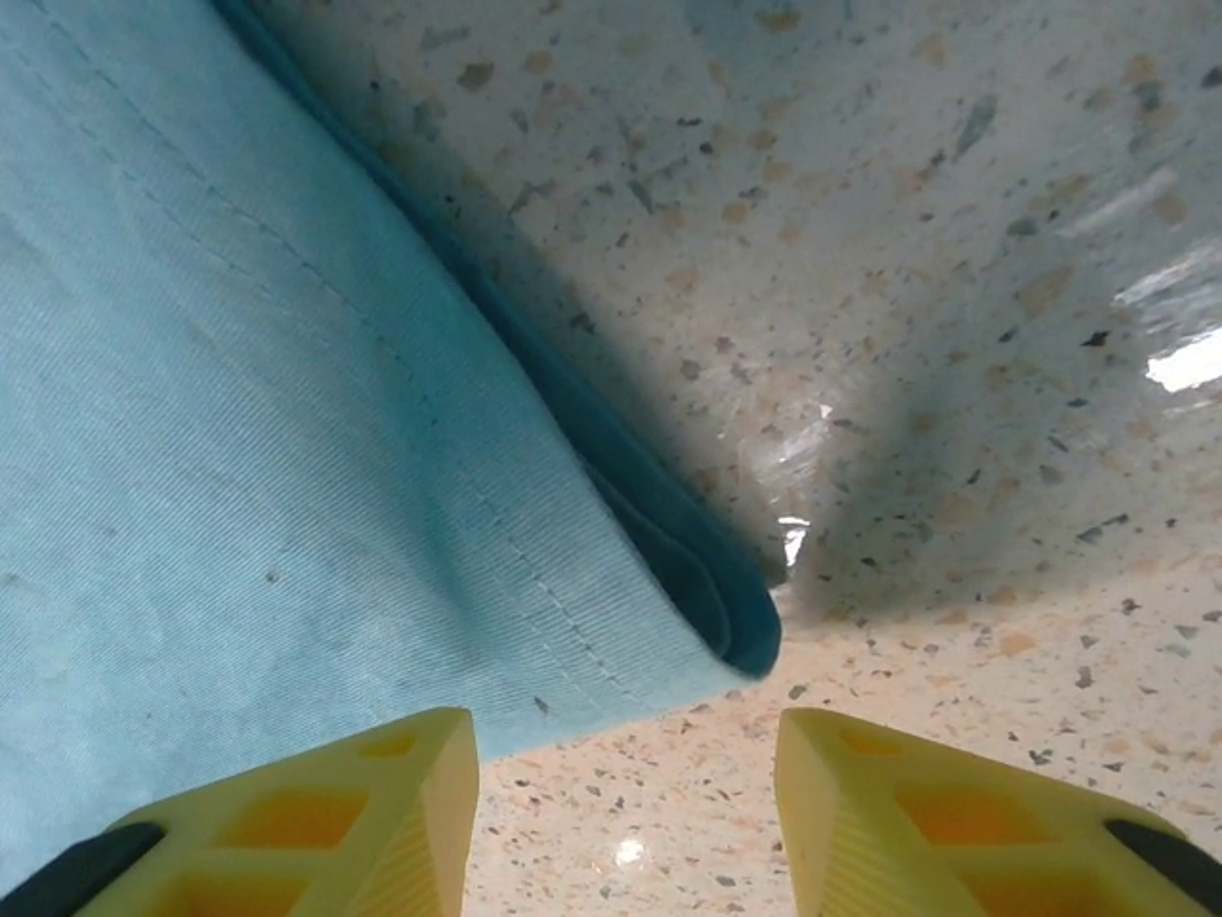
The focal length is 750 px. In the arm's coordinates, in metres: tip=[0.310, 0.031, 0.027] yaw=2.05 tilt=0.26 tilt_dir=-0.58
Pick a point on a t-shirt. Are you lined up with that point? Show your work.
T-shirt: pixel (247, 381)
Going straight down, the gripper lands at: (638, 692)
Gap right in the image ≈ -0.051 m
Gap up in the image ≈ 0.038 m
Image right, in the arm's axes = (cos(yaw), sin(yaw)) = (cos(2.05), sin(2.05)) = (-0.461, 0.887)
Image up, in the arm's axes = (-sin(yaw), cos(yaw)) = (-0.887, -0.461)
Move = gap right * image right + gap up * image up = -0.051 * (-0.461, 0.887) + 0.038 * (-0.887, -0.461) = (-0.010, -0.063) m
Target = tip + move = (0.310, 0.031) + (-0.010, -0.063) = (0.300, -0.032) m
Distance to move = sqrt((-0.010)^2 + (-0.063)^2) = 0.064 m
Lined up (within 0.02 m)? 0.064 >= 0.02, so no
